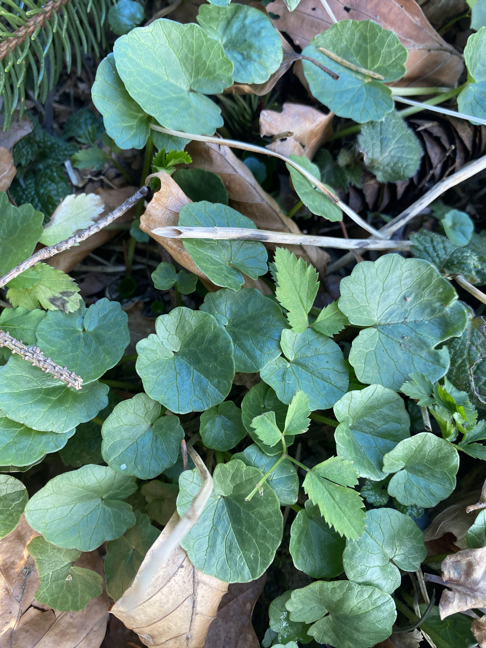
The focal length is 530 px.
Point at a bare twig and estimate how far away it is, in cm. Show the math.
Position in the image: (278, 237)
Opposite edges: (153, 229), (410, 245)
Size in pixels = sqrt((410 - 153)^2 + (245 - 229)^2) = 257 px
True size: about 7.7 cm
Depth = focal length * true size / size in pixels = 530 * 7.7 / 257 = 15.9 cm
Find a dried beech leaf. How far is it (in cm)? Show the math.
Position in the image: (251, 196)
Opposite edges: (193, 140), (324, 269)
Size in pixels = sqrt((324 - 193)^2 + (269 - 140)^2) = 184 px
True size: about 6.0 cm
Depth = focal length * true size / size in pixels = 530 * 6.0 / 184 = 17.3 cm
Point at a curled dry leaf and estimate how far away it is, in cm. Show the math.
Position in the image: (299, 127)
Opposite edges: (260, 127), (332, 131)
Size in pixels = sqrt((332 - 260)^2 + (131 - 127)^2) = 72 px
True size: about 2.4 cm
Depth = focal length * true size / size in pixels = 530 * 2.4 / 72 = 17.7 cm
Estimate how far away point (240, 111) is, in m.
0.186
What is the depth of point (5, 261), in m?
0.156
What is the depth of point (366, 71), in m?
0.173
